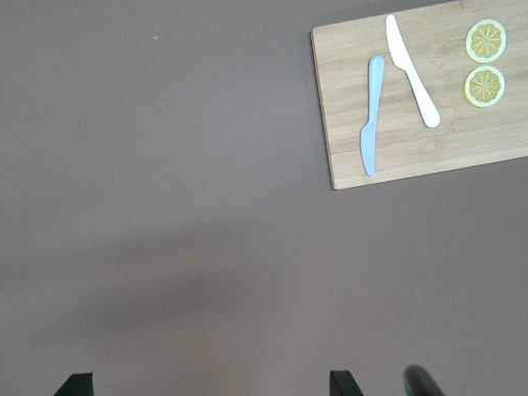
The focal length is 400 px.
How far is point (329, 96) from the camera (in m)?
0.59
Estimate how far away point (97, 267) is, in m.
0.64
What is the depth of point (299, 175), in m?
0.62
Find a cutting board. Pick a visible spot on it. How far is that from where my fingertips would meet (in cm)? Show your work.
Where the fingertips would meet: pixel (211, 377), depth ≈ 16.4 cm
Cutting board: pixel (502, 131), depth ≈ 59.9 cm
Ahead = object depth − fingertip depth = 59.9 − 16.4 = 43.5 cm
Right of the fingertips ≈ 41.1 cm
Down from the fingertips ≈ -21.2 cm
Distance = √(ahead² + right² + down²) = √(43.5² + 41.1² + (-21.2)²) = 63.5 cm
